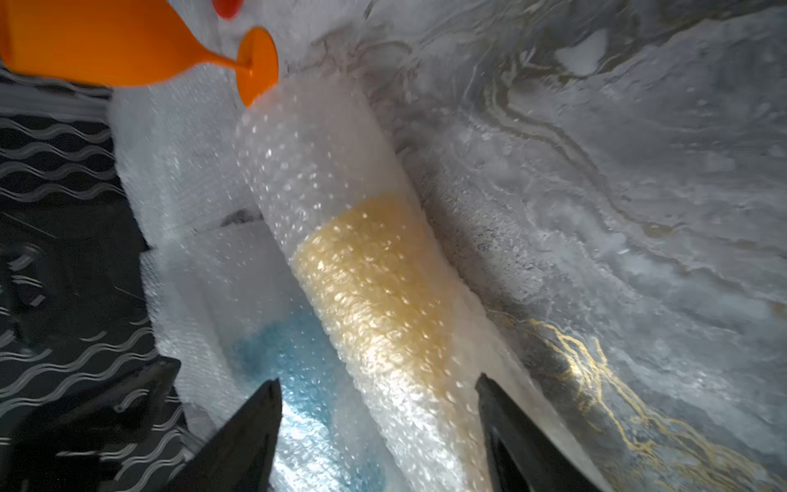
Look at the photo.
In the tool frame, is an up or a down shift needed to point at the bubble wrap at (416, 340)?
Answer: In the tool frame, pointing straight at the bubble wrap at (416, 340) requires the gripper to move down.
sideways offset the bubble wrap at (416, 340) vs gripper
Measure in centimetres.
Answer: The left/right displacement of the bubble wrap at (416, 340) relative to the tool tip is 1.6 cm to the right.
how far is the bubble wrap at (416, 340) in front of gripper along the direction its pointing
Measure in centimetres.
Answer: Along where the gripper points, the separation between its tips and the bubble wrap at (416, 340) is 4.7 cm.
